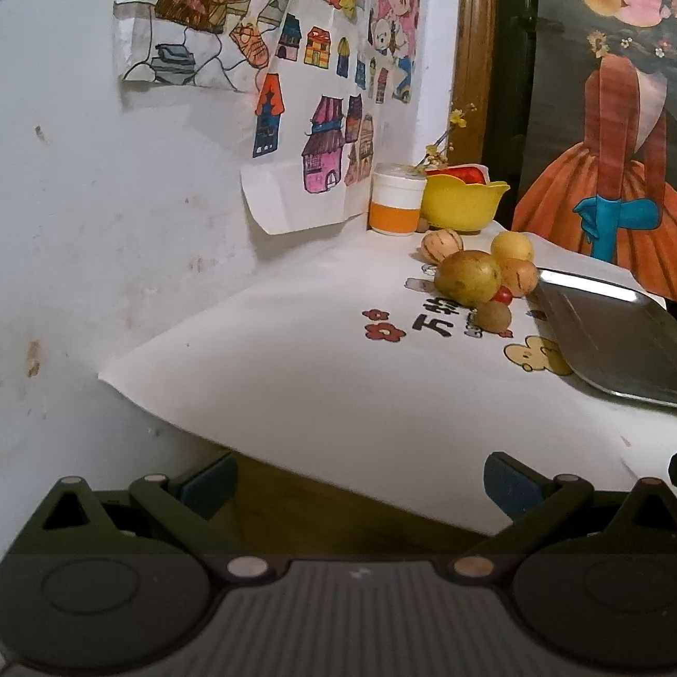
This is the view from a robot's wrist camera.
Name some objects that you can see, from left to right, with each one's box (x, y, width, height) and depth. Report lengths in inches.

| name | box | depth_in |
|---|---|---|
| orange and white cup | [368, 164, 59, 72] | 20.7 |
| yellow flower sprig | [416, 103, 61, 68] | 22.2 |
| red cherry tomato | [427, 167, 59, 17] | 22.8 |
| red cherry tomato | [491, 286, 22, 20] | 13.6 |
| yellow lemon | [491, 231, 43, 31] | 17.7 |

